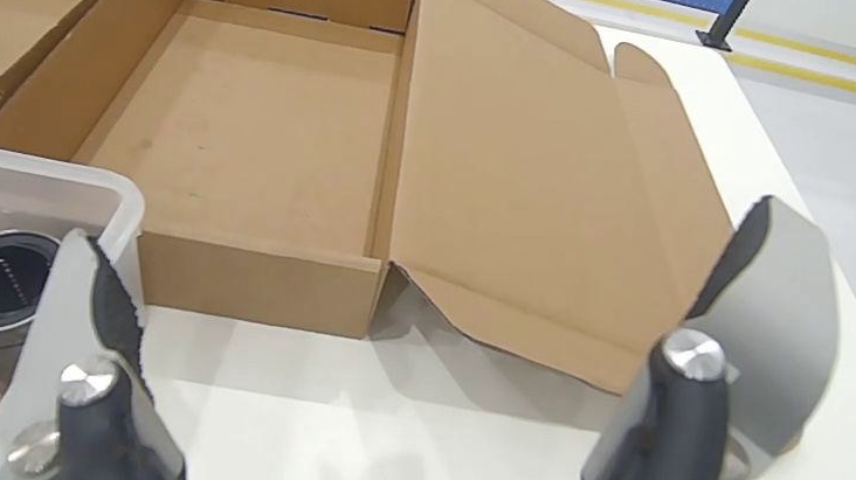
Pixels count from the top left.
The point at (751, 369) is twenty-one centimetres above the work surface.
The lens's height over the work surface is twenty-eight centimetres.
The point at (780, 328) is twenty-one centimetres above the work surface.
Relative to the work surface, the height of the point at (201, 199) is zero centimetres.
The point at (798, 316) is twenty-one centimetres above the work surface.
